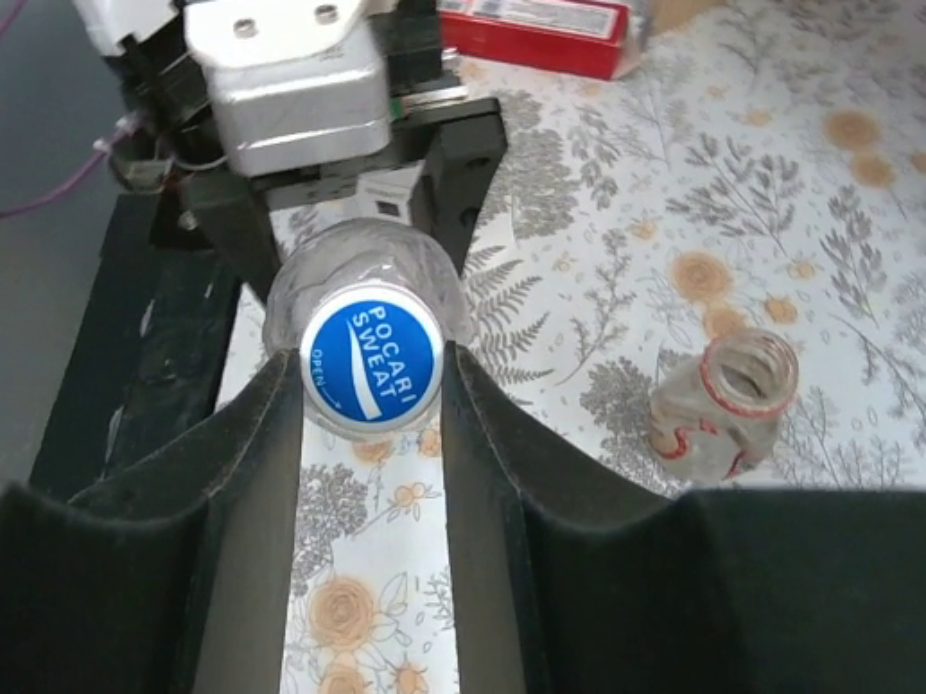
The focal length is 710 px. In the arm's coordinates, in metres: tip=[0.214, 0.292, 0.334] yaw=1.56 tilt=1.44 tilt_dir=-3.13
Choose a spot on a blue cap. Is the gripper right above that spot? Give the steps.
Blue cap: pixel (372, 350)
Spot straight below the gripper: (374, 362)
Offset right in the image ≈ 0.001 m
Offset up in the image ≈ -0.002 m
Image right, in the arm's axes = (cos(yaw), sin(yaw)) = (cos(1.56), sin(1.56)) = (0.011, 1.000)
Image up, in the arm's axes = (-sin(yaw), cos(yaw)) = (-1.000, 0.011)
Move = offset right × image right + offset up × image up = 0.001 × (0.011, 1.000) + (-0.002) × (-1.000, 0.011) = (0.002, 0.001) m
Goal = tip + move = (0.214, 0.292) + (0.002, 0.001) = (0.216, 0.293) m
Length of the move = √(0.002² + 0.001²) = 0.002 m
Lined up (within 0.02 m)? 0.002 < 0.02, so yes
